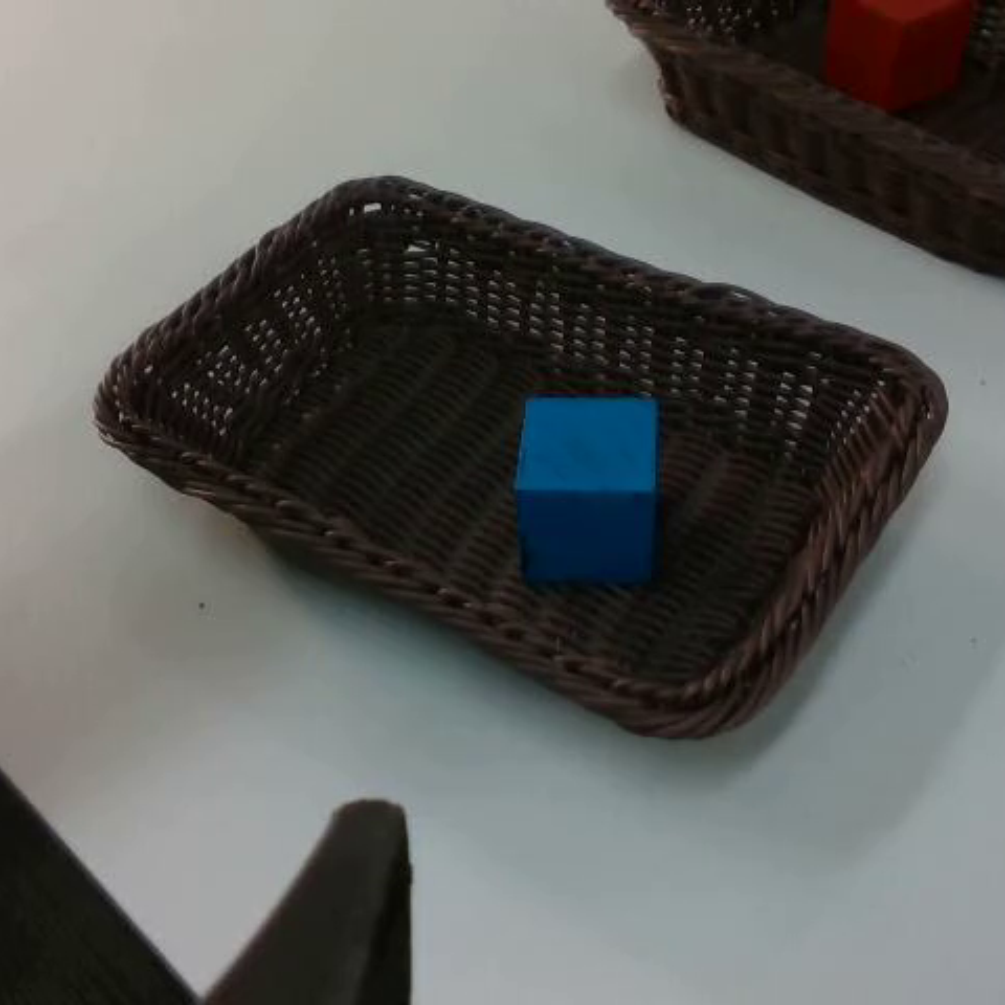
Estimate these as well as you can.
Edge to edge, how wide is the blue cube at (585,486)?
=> roughly 0.048 m
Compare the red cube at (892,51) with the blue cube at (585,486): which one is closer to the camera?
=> the blue cube
